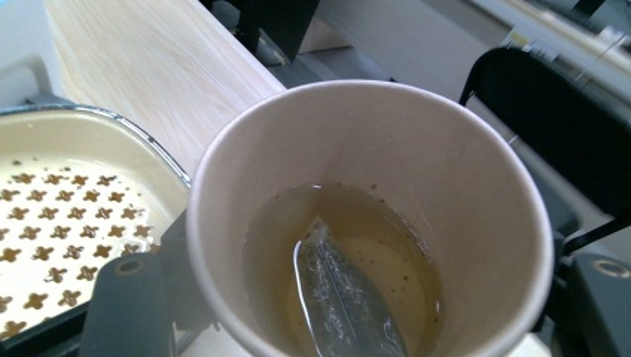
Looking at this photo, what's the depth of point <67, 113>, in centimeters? 16.3 cm.
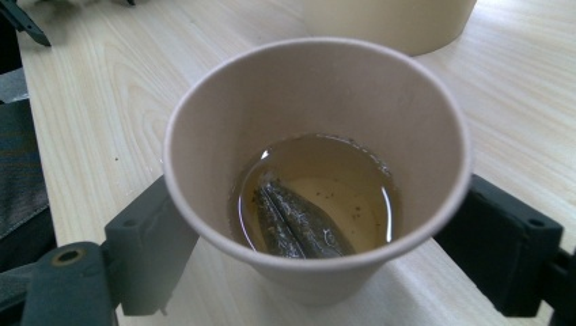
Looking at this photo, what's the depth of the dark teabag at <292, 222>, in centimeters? 9.9 cm.
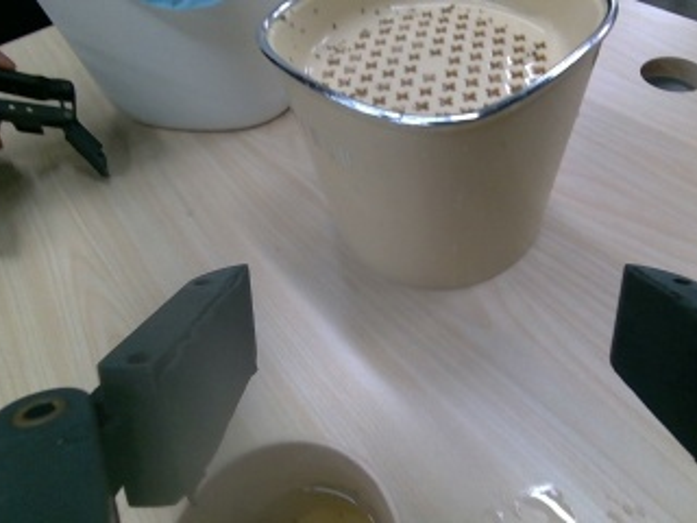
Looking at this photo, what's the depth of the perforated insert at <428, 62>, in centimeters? 23.6 cm.
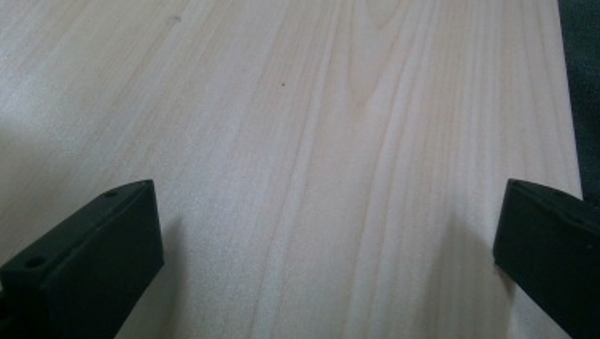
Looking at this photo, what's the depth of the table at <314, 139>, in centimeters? 11.4 cm.
